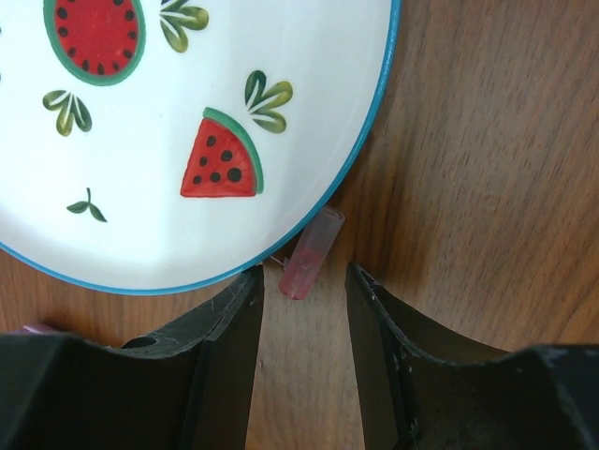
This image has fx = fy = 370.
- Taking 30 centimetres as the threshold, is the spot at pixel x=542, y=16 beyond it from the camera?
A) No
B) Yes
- A) No
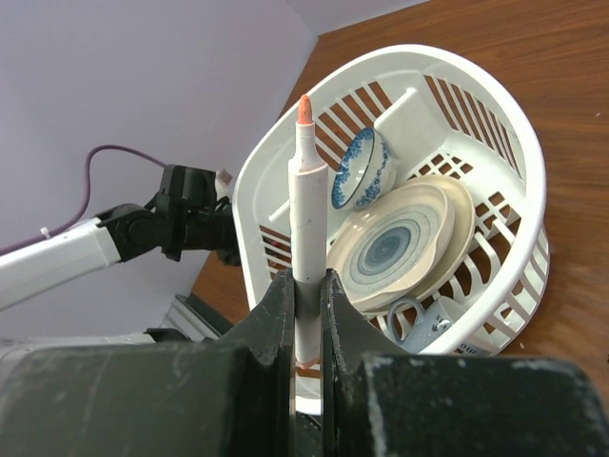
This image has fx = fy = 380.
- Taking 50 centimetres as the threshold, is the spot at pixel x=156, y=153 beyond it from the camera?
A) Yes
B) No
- A) Yes
